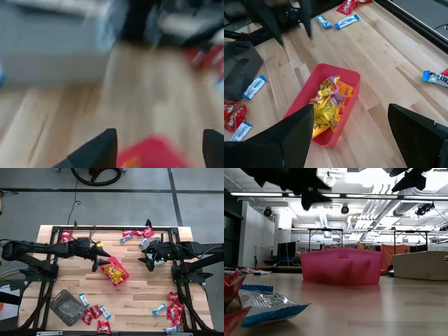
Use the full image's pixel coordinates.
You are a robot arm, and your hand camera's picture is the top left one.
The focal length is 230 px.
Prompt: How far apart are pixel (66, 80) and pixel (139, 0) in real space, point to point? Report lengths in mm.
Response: 242 mm

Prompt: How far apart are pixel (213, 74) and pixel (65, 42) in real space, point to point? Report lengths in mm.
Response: 346 mm

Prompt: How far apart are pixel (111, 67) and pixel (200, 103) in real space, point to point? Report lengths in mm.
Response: 200 mm

